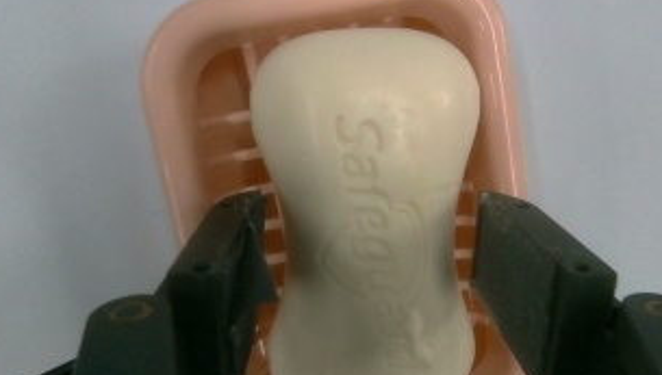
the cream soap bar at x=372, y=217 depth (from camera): 8.4 cm
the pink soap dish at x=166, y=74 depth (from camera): 10.2 cm
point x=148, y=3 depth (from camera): 12.8 cm
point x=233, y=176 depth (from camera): 10.4 cm
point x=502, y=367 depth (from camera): 13.2 cm
